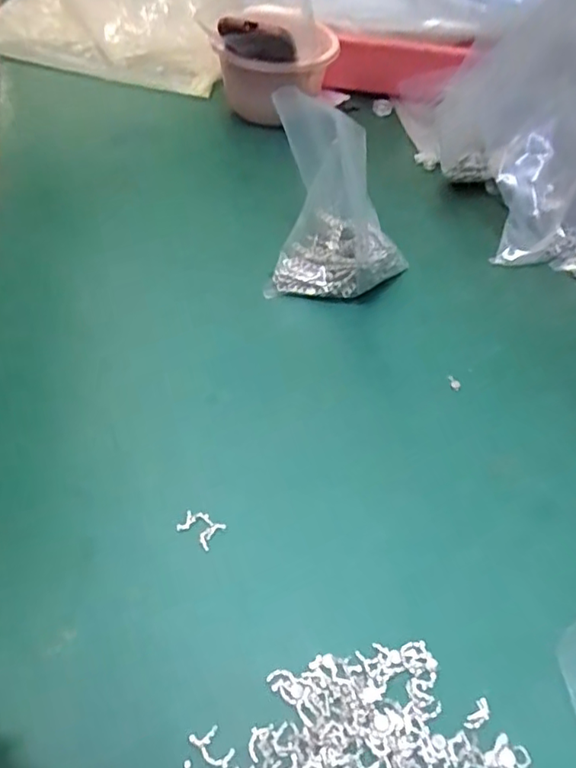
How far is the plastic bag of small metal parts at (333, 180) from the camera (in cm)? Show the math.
Opposite edges: (318, 97), (311, 297)
Real size ≈ 16.4 cm
Size in the image = √((318 - 311)² + (297 - 97)²) = 200 px
Focal length ≈ 580 px
Depth = focal length · real size / size in the image = 580 · 16.4 / 200 = 47.6 cm
